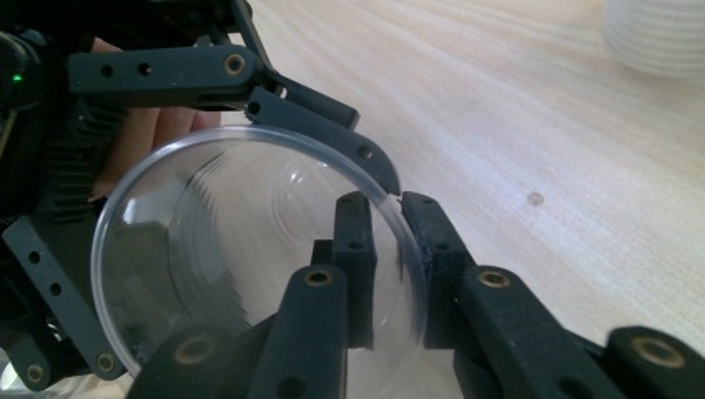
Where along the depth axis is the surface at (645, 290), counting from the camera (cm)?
12 cm
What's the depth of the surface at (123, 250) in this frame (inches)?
3 in
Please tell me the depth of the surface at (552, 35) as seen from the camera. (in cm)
18 cm
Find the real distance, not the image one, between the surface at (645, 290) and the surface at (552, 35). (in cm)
13 cm
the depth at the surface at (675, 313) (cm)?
12 cm
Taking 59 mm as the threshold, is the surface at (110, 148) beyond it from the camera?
yes
